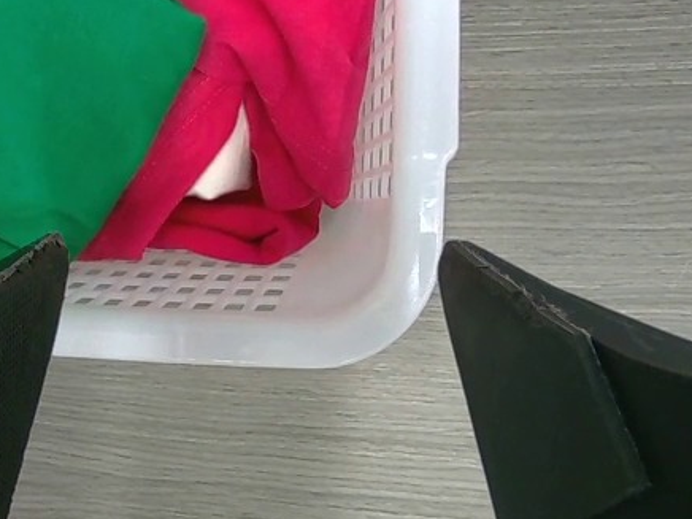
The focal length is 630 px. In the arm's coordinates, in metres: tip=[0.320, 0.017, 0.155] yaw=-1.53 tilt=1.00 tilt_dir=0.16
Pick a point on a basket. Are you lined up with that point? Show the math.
Basket: at (337, 303)
Going straight down, the gripper lands at: (307, 249)
Error right in the picture ≈ 0.015 m
Error up in the picture ≈ -0.016 m
Picture right, in the arm's axes = (cos(yaw), sin(yaw)) = (cos(-1.53), sin(-1.53)) = (0.041, -0.999)
Picture up, in the arm's axes = (-sin(yaw), cos(yaw)) = (0.999, 0.041)
Move = error right * picture right + error up * picture up = 0.015 * (0.041, -0.999) + (-0.016) * (0.999, 0.041) = (-0.015, -0.016) m
New position = tip + move = (0.320, 0.017) + (-0.015, -0.016) = (0.305, 0.001) m
Length of the move = sqrt((-0.015)^2 + (-0.016)^2) = 0.022 m
Lined up (within 0.02 m)? 0.022 >= 0.02, so no
